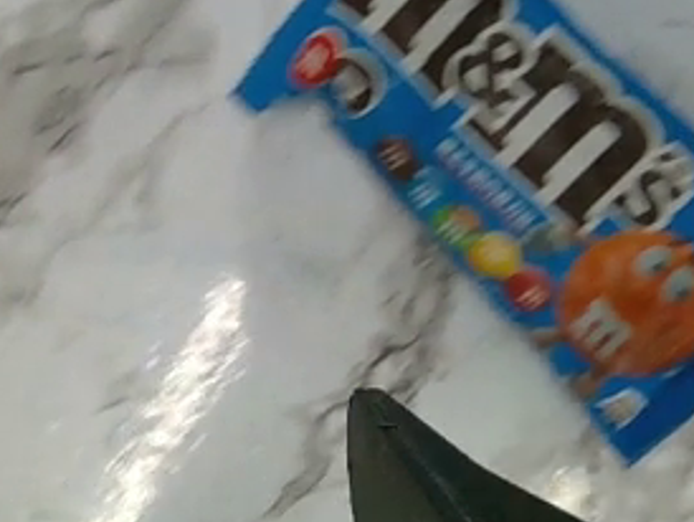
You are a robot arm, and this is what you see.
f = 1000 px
the spot at [642, 49] depth: 22.6 cm
measured depth of the spot at [550, 173]: 21.4 cm
the spot at [284, 77] camera distance: 21.5 cm
the spot at [297, 502] distance from the spot at [642, 49]: 13.2 cm
the spot at [507, 163] / the spot at [44, 394] distance: 13.0 cm
